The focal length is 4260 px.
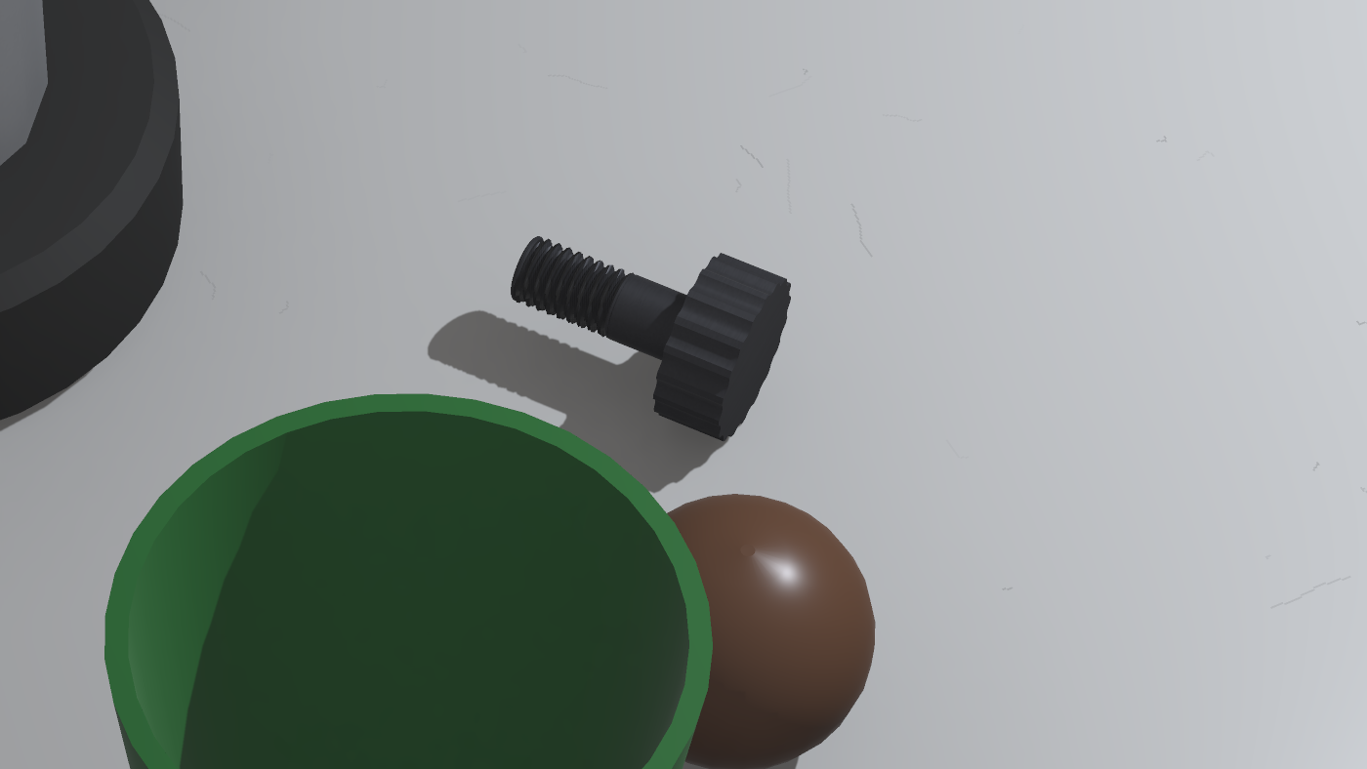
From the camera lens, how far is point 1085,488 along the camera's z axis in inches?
27.85

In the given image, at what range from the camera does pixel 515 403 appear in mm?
710

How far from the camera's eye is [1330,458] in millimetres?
715

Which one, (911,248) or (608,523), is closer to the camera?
(608,523)

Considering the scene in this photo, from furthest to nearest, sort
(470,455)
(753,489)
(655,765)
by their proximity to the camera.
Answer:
1. (753,489)
2. (470,455)
3. (655,765)

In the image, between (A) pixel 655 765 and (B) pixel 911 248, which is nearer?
(A) pixel 655 765

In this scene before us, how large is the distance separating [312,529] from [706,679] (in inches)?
2.61

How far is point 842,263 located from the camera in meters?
0.735

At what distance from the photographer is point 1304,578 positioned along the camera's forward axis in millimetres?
699

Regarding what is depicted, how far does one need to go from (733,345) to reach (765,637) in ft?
0.220

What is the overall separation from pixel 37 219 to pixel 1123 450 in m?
0.184

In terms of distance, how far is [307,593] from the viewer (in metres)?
0.586

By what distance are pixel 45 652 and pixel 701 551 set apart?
109 millimetres

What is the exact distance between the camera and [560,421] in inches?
27.90

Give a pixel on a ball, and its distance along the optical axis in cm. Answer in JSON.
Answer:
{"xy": [774, 629], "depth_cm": 63.7}

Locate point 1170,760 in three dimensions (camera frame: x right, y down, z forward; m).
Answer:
(0.077, 0.060, 0.675)

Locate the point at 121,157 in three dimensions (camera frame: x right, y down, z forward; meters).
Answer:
(-0.091, -0.037, 0.692)

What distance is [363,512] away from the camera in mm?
578
